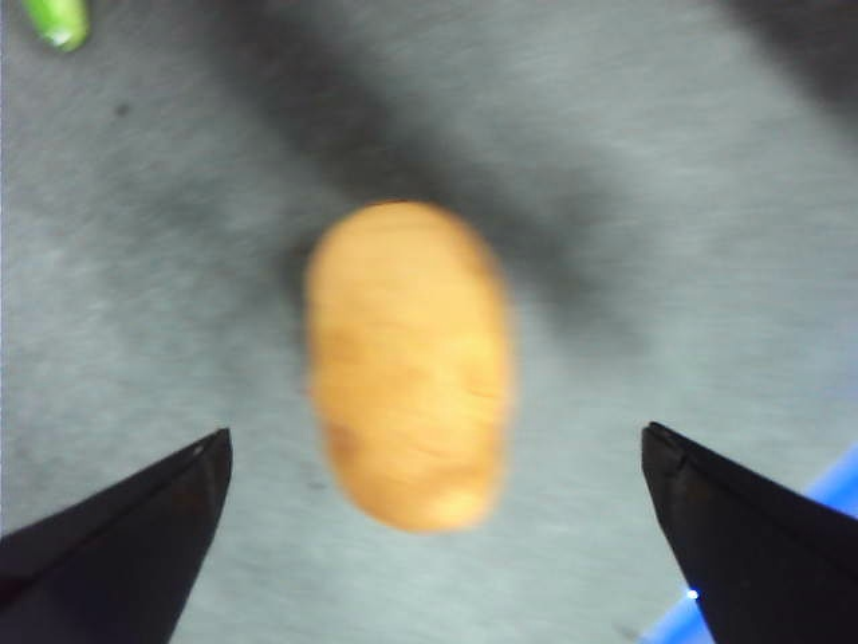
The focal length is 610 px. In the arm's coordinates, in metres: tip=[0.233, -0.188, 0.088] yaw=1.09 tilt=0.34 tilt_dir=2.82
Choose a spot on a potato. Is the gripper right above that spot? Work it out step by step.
Potato: pixel (409, 364)
Where the gripper would land: (444, 425)
Offset right in the image ≈ -0.008 m
Offset up in the image ≈ 0.016 m
Image right, in the arm's axes = (cos(yaw), sin(yaw)) = (cos(1.09), sin(1.09)) = (0.462, 0.887)
Image up, in the arm's axes = (-sin(yaw), cos(yaw)) = (-0.887, 0.462)
Move = offset right × image right + offset up × image up = -0.008 × (0.462, 0.887) + 0.016 × (-0.887, 0.462) = (-0.018, 0.000) m
Goal = tip + move = (0.233, -0.188) + (-0.018, 0.000) = (0.215, -0.188) m
Distance to move = √((-0.018)² + 0.000²) = 0.018 m
Lined up (within 0.02 m)? 0.018 < 0.02, so yes
